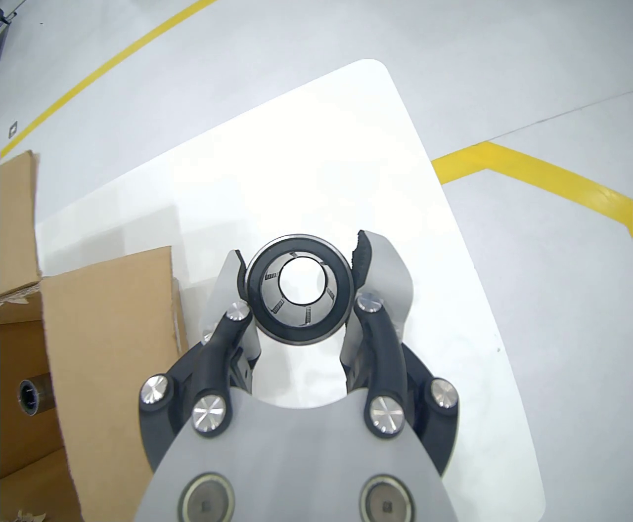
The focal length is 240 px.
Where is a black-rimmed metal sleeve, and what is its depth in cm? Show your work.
Pixel: (341, 296)
Edges: (300, 234), (300, 345)
Size in pixels = 345 − 234 = 111 px
Physical size ≈ 4.9 cm
Depth = focal length × physical size ÷ size in pixels = 240 × 4.9 ÷ 111 = 10.6 cm
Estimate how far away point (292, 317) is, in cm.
10.9
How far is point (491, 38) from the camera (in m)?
0.825
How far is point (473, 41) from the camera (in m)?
0.843
